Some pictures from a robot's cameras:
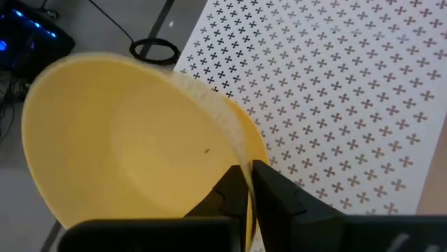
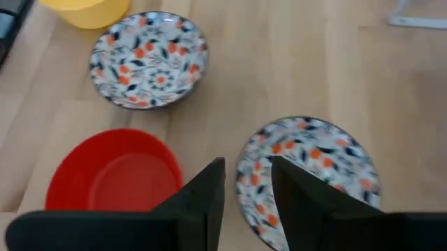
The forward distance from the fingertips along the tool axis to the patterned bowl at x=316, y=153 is 0.110 m.
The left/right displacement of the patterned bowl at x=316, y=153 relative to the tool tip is 0.081 m to the right.
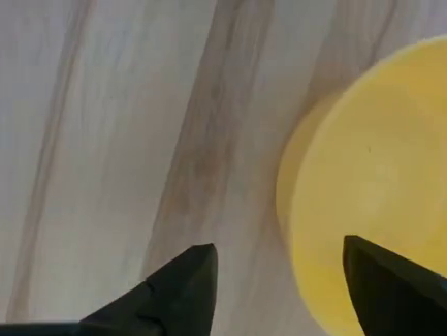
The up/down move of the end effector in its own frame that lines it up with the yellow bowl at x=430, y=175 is 0.006 m up.
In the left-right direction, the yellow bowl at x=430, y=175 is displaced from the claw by 0.080 m to the right.
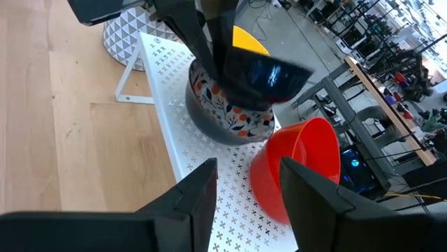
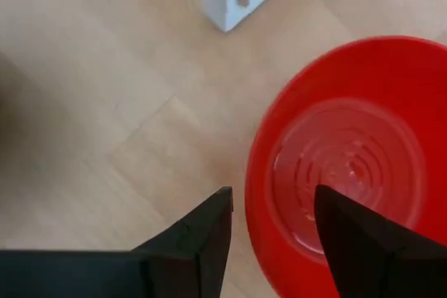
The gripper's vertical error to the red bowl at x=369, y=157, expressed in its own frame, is 0.004 m up.
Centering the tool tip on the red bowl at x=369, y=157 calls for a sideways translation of 0.053 m to the right.
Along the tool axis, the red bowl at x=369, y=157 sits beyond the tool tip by 0.033 m.
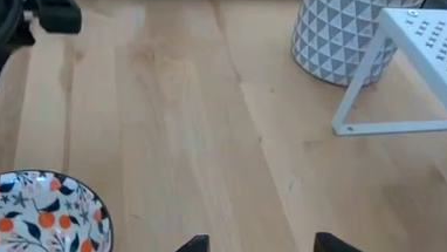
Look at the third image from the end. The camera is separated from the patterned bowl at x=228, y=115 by 0.211 m.
